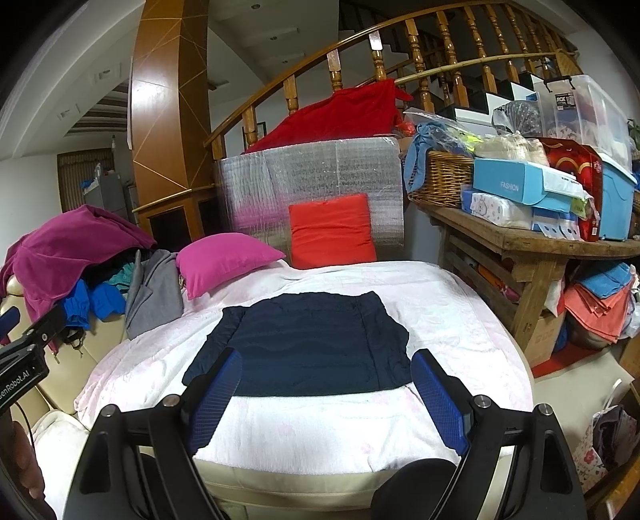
Euclidean distance the wooden table located at 532,244 to point 256,206 = 1278 millimetres
estimated depth of point 230,437 = 386 millimetres
point 501,305 camera distance = 806 millimetres
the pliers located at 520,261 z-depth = not in frame
